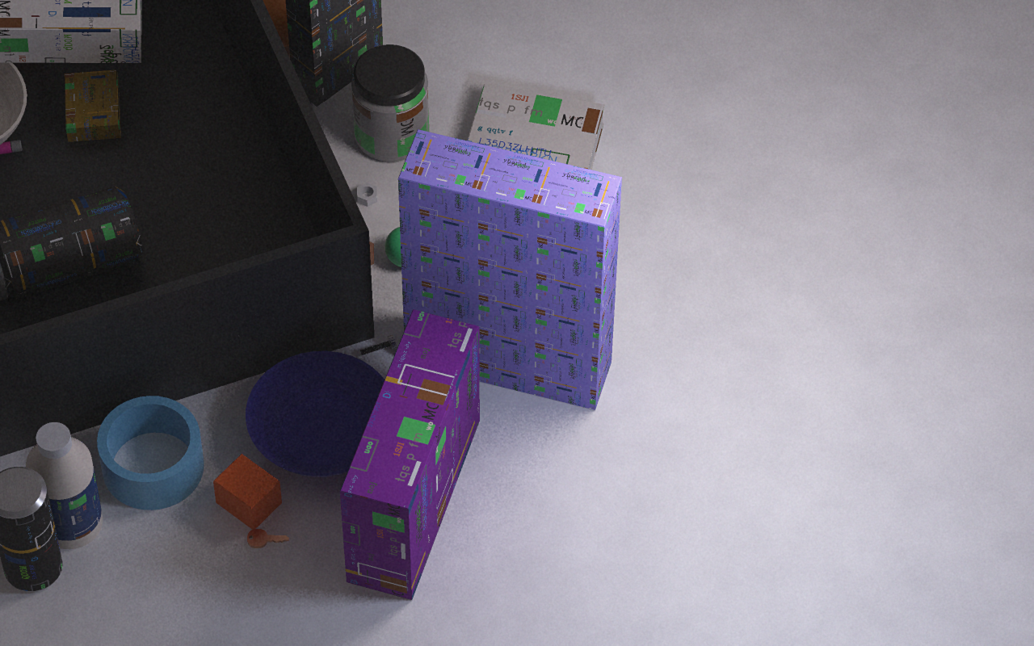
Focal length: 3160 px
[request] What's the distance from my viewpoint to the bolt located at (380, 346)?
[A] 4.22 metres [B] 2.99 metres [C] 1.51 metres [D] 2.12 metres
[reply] B
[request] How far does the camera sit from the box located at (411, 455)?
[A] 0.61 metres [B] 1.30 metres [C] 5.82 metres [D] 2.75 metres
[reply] D
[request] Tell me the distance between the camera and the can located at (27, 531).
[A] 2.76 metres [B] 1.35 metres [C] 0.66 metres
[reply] A
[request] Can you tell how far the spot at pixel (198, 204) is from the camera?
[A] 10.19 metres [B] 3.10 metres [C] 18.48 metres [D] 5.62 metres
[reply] B
